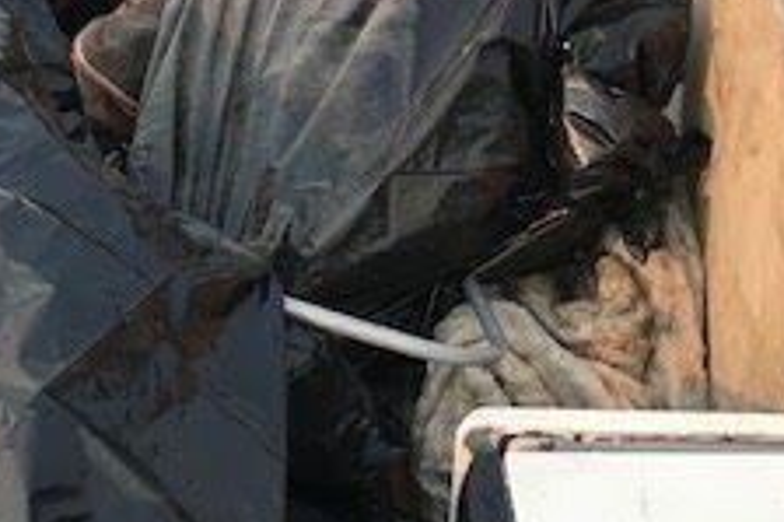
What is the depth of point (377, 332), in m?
2.121
